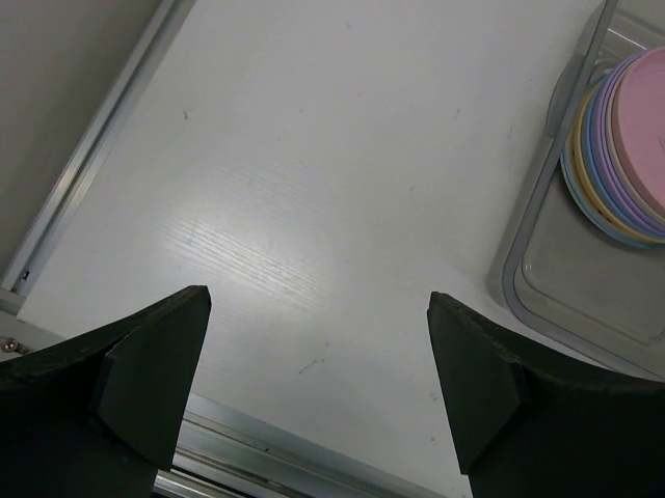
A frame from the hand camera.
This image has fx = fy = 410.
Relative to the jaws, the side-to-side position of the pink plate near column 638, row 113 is 30.3 cm to the right.
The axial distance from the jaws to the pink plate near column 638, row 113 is 27.7 cm.
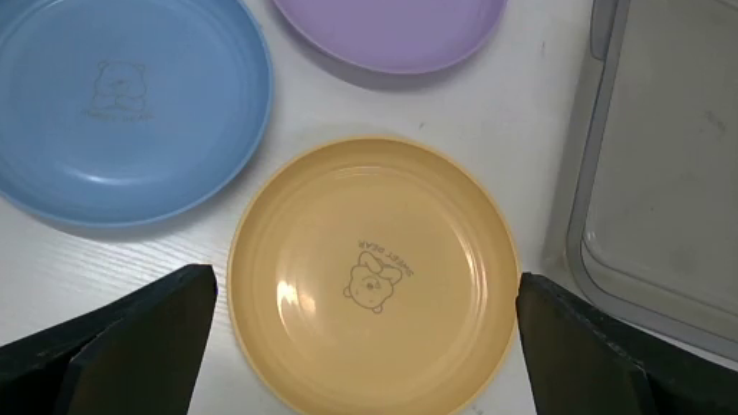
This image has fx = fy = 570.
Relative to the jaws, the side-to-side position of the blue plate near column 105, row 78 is 18.3 cm to the left.
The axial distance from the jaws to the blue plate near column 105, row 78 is 22.8 cm.
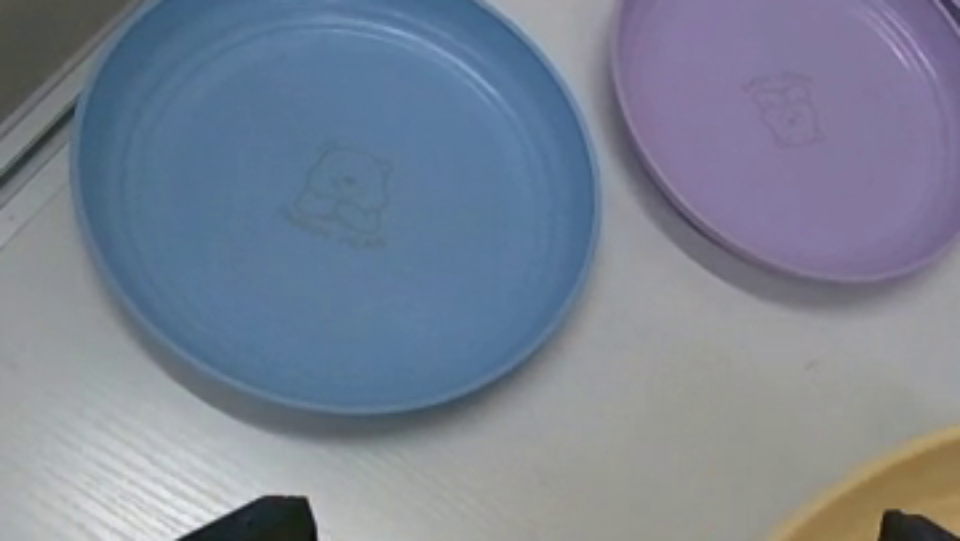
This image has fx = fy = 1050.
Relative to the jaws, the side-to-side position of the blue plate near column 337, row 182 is 11.4 cm to the left.
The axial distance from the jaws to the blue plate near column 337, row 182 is 25.6 cm.
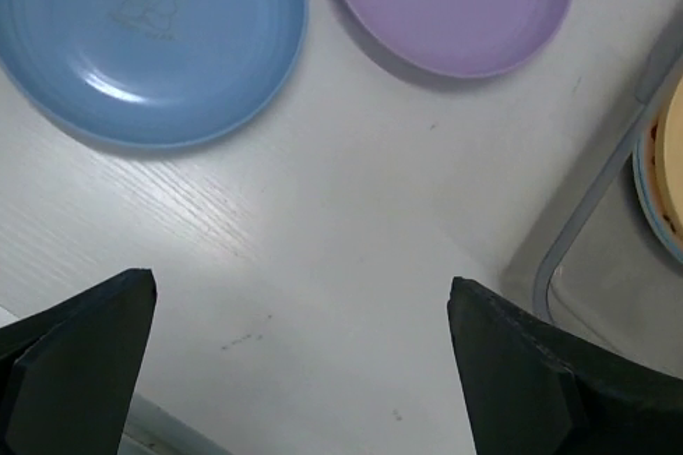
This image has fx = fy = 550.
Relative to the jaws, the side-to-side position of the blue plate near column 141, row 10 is 11.2 cm to the left.
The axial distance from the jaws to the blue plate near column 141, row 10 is 25.0 cm.
